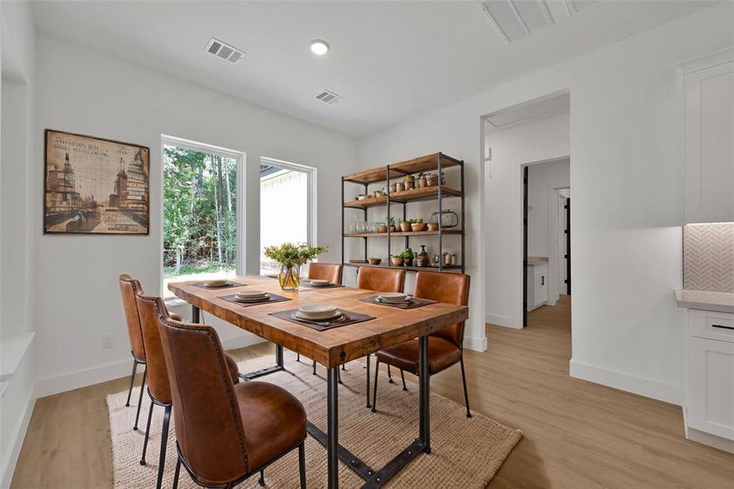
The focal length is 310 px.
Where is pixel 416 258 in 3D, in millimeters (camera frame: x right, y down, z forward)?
(598, 172, 3764)

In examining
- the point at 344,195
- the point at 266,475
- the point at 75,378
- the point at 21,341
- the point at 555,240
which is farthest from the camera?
the point at 555,240

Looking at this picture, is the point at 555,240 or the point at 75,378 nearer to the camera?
the point at 75,378

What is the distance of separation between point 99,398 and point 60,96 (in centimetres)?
241

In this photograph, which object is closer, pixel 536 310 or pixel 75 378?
pixel 75 378

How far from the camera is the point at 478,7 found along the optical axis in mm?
2207

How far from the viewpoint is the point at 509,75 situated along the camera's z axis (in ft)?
10.2

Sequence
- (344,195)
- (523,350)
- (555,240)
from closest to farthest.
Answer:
(523,350) < (344,195) < (555,240)

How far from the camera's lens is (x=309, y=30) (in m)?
2.44

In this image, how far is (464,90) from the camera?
3436 mm

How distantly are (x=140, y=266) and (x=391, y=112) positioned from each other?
329cm

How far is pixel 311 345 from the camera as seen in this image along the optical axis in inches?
44.3

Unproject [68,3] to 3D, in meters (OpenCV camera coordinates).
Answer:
(-2.06, -1.67, 2.16)

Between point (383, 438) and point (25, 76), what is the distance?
10.9 ft

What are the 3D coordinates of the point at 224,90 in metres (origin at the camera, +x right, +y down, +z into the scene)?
(-1.55, -1.67, 3.40)

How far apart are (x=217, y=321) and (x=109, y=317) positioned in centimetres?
93

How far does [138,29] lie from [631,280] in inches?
172

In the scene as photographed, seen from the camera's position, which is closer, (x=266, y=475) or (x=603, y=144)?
(x=266, y=475)

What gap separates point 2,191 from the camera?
6.91ft

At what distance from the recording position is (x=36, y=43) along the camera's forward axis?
2.42 m

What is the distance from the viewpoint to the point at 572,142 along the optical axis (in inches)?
113

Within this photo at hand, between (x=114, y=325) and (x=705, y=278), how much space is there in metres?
4.68

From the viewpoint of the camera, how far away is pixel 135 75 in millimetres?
2891
